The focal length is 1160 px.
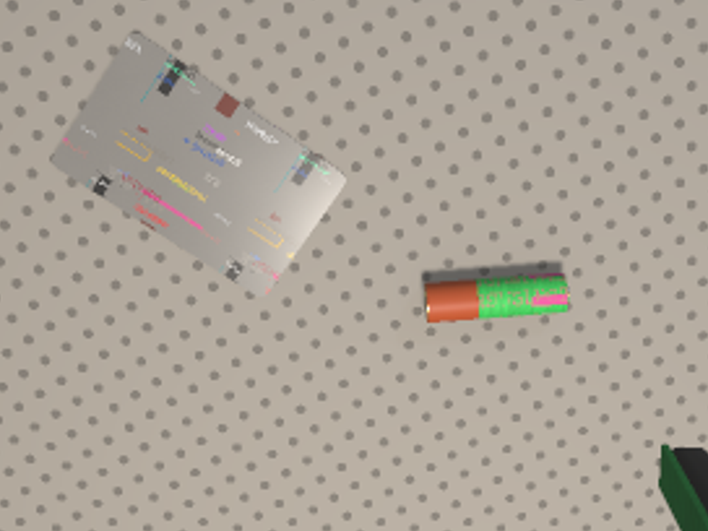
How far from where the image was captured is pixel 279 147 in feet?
1.309

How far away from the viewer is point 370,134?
39.9 centimetres

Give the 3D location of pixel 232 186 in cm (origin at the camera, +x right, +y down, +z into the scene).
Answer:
(-4.1, -2.7, 40.2)

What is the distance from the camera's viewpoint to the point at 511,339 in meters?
0.422

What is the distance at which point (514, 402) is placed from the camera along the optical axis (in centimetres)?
42.9

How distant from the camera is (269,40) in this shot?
39.0 centimetres

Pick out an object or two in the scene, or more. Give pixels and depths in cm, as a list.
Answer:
- card (199,165): 40.0 cm
- battery (495,298): 40.2 cm

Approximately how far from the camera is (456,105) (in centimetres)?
39.7

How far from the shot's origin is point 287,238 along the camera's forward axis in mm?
408

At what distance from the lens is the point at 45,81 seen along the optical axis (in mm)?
392

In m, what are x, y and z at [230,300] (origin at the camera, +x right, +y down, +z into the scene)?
(-0.044, 0.013, 0.415)
